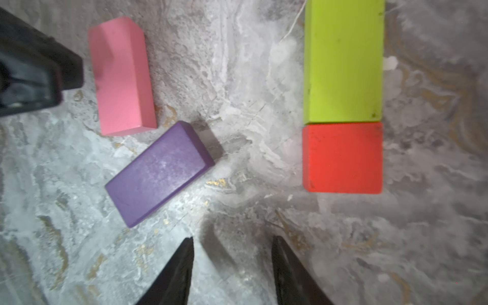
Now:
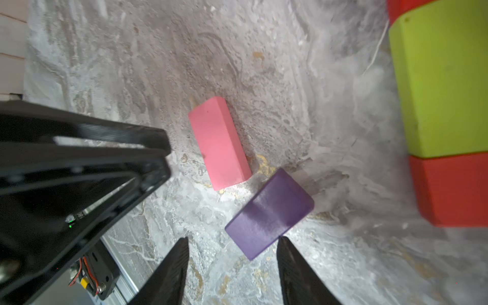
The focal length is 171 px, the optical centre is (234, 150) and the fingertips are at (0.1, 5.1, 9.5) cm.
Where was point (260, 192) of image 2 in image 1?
[156, 142]
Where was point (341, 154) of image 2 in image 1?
[249, 118]
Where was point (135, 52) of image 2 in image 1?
out of view
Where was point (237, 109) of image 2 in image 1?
[155, 48]
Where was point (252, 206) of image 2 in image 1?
[143, 158]
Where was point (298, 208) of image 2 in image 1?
[194, 165]
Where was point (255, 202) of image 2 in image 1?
[147, 153]
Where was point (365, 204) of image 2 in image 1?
[261, 173]
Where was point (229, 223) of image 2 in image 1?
[113, 179]
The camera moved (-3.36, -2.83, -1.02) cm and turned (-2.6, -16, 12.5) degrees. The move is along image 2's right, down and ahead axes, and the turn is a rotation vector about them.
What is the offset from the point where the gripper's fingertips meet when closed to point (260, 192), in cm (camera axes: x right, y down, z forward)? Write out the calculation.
Same point in image 1: (156, 142)
Lens distortion: small
Without the rotation = (156, 142) rotated by (2.6, 16, -12.5) degrees = (207, 146)
Parallax in x = 207 - 260 = -53 px
Pixels from centre = 207 - 234 = -27 px
Depth = (focal length · move right - pixels from centre · move ahead) / parallax = (171 · (-3.36) - (-27) · (-1.02)) / (-53) = (-574.56 - 27.54) / (-53) = -602.1 / (-53) = 11.4 cm
Right of the camera ≈ 1.7 cm
Down from the camera ≈ 2.6 cm
Offset = (right, down, depth) - fingertips = (1.7, 2.6, 11.4) - (0.1, 5.1, 9.5) = (1.6, -2.5, 1.9) cm
If I closed now, would that point be between the fingertips? no
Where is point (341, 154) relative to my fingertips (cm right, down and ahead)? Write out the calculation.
Same point in image 1: (249, 118)
Lens distortion: small
Without the rotation = (249, 118) rotated by (2.6, 16, -12.5) degrees = (291, 100)
Parallax in y = 100 - 154 = -54 px
Pixels from centre = 100 - 150 = -50 px
Depth = (focal length · move down - pixels from centre · move ahead) / parallax = (171 · (-2.83) - (-50) · (-1.02)) / (-54) = (-483.93 - 51) / (-54) = -534.93 / (-54) = 9.9 cm
Right of the camera = (x - centre x) · depth / focal length = (341 - 234) · 9.9 / 171 = 6.2 cm
Down from the camera = (y - centre y) · depth / focal length = (154 - 150) · 9.9 / 171 = 0.2 cm
Offset = (right, down, depth) - fingertips = (6.2, 0.2, 9.9) - (0.1, 5.1, 9.5) = (6.1, -4.9, 0.4) cm
If I closed now, would that point be between the fingertips? no
